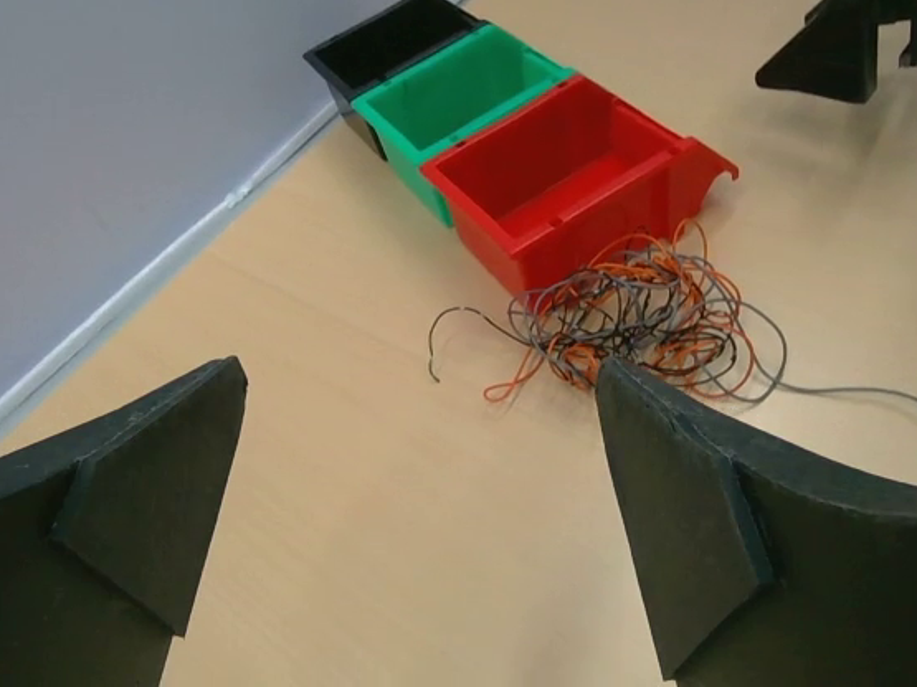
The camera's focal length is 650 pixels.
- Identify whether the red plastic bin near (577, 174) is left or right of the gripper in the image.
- Right
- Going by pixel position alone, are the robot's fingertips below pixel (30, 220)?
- Yes
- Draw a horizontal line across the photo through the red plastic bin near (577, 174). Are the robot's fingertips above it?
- No
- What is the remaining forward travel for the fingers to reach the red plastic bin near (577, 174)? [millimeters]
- 323 millimeters
